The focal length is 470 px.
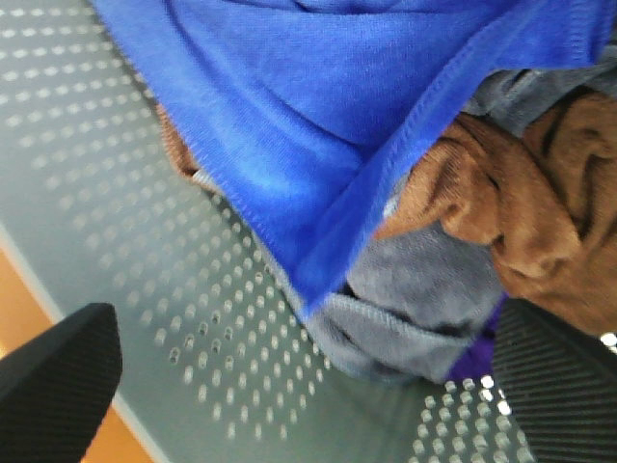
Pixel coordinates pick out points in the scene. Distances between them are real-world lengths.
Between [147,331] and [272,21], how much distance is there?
140mm

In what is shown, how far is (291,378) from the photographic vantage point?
0.248 meters

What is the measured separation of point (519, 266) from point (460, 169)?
5.0cm

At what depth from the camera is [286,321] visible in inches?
10.54

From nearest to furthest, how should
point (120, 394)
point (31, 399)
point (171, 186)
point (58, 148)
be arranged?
point (31, 399) < point (120, 394) < point (58, 148) < point (171, 186)

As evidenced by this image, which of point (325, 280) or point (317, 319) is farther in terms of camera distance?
point (317, 319)

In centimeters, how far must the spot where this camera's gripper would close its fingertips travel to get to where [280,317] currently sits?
14.9

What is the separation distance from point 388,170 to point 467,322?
114 mm

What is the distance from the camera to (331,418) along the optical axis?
24.7 cm

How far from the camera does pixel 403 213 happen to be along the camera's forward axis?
229mm

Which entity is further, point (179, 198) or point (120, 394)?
point (179, 198)

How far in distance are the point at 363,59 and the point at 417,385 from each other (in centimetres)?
18.7

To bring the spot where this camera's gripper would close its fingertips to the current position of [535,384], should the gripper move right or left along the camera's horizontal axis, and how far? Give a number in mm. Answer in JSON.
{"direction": "right", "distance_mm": 50}

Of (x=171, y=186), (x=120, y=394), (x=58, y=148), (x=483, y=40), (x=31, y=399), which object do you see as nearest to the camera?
(x=31, y=399)

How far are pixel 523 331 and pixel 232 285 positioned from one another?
0.172 m

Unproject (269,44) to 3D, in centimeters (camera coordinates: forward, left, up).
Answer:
(19.5, 1.5, 6.8)

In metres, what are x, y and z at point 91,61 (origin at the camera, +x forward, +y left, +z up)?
(0.257, 0.115, 0.080)

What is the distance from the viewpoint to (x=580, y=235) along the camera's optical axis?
0.708ft

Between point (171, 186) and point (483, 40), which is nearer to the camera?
point (483, 40)

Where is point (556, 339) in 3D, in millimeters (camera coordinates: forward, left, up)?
(96, -50, -26)

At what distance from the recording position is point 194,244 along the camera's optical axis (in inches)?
9.87

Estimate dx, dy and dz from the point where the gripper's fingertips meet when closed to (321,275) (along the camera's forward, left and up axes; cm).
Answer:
(4.2, -0.5, 0.9)

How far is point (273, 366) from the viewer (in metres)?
0.245

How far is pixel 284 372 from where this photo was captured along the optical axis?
9.74 inches

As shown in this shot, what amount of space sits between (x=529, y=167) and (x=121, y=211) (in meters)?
0.188

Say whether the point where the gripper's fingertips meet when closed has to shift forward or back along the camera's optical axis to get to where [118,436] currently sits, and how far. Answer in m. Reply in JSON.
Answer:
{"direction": "forward", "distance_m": 0.062}

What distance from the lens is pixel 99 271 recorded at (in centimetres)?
20.7
